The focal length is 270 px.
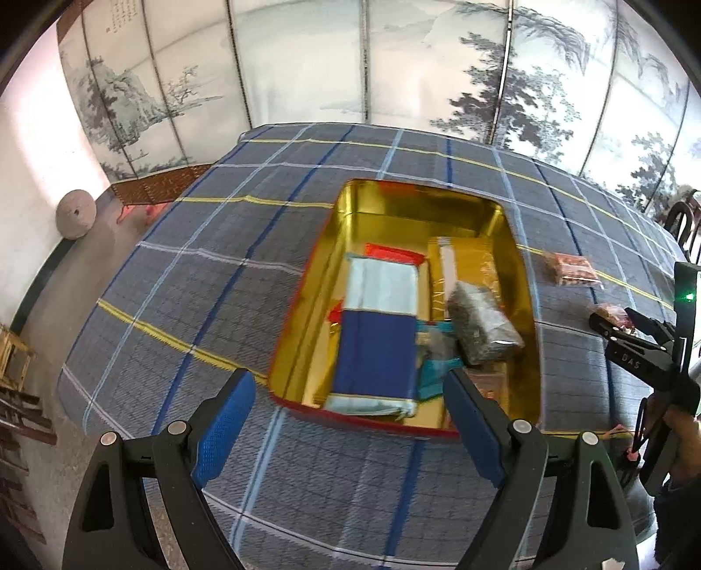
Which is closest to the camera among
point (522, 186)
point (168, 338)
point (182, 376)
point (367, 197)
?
point (182, 376)

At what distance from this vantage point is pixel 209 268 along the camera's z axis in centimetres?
26.7

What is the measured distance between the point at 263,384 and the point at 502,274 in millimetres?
238

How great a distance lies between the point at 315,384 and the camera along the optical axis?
0.630 ft

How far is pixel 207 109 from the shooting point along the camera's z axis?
86.2 centimetres

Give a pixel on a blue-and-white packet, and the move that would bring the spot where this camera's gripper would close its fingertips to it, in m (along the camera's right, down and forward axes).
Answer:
[377, 333], offset (0.018, -0.012, 0.044)

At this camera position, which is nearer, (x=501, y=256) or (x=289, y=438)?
(x=289, y=438)

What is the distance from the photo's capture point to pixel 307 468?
0.157 metres

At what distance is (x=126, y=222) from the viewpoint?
1.470 meters

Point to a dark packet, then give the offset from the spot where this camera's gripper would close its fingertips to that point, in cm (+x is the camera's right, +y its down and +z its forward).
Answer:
[482, 325], offset (8.6, -1.7, 2.9)

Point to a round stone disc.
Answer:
(76, 214)

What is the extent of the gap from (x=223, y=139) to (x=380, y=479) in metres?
1.358

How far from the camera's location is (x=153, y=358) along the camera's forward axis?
205 mm

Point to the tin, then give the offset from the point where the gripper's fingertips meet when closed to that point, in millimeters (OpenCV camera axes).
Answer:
[307,283], offset (-31, -46, 66)

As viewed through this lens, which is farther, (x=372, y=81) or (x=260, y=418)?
(x=372, y=81)

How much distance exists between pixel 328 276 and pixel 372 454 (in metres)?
0.158

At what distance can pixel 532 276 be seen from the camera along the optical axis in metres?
0.248

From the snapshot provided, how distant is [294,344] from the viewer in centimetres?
18.6

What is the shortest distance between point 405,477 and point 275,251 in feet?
0.790

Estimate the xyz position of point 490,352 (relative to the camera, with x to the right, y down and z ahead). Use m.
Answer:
(0.091, 0.035, 0.154)

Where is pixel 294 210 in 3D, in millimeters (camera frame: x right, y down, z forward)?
(-68, -109, 319)
